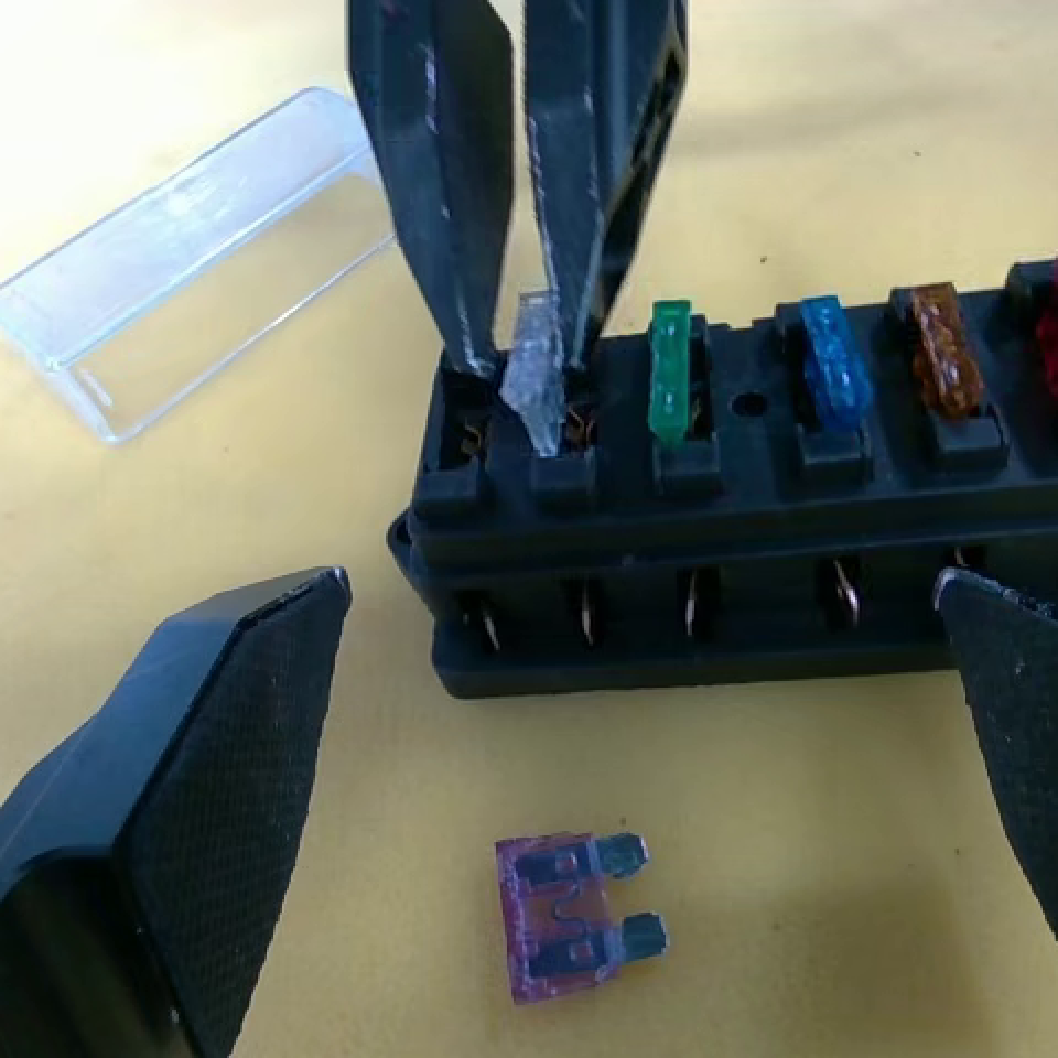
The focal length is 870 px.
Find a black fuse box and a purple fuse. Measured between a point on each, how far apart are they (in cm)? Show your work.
Black fuse box: at (768, 549), depth ~ 10.6 cm
Purple fuse: at (567, 948), depth ~ 10.0 cm
Difference in the image plane ~ 5.2 cm
Depth difference = 10.6 - 10.0 = 0.6 cm
Straight-line distance = sqrt(difference in the image plane**2 + depth difference**2) = sqrt(5.2**2 + 0.6**2) = 5.2 cm
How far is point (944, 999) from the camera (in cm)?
9.3
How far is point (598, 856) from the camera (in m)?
0.106
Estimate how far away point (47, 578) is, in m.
0.157
